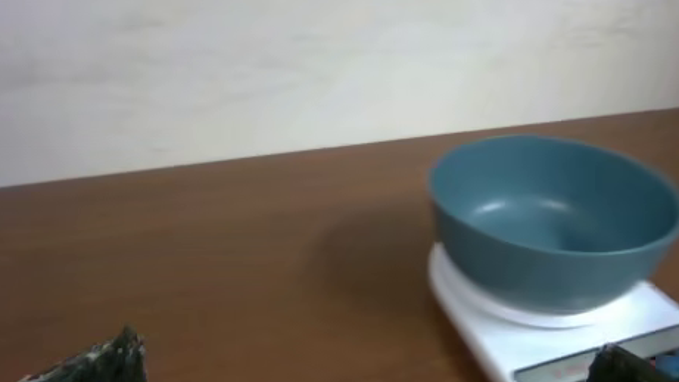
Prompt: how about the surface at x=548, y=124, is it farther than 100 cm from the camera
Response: No.

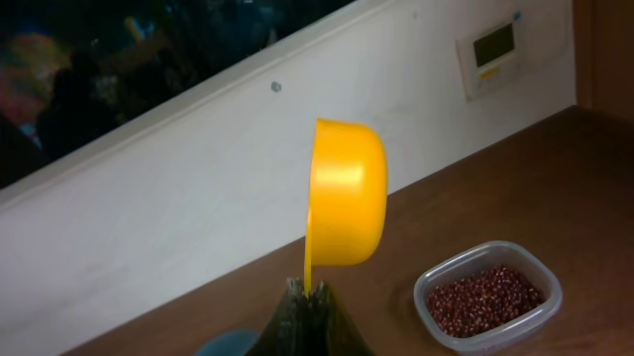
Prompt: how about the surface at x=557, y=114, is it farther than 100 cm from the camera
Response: No.

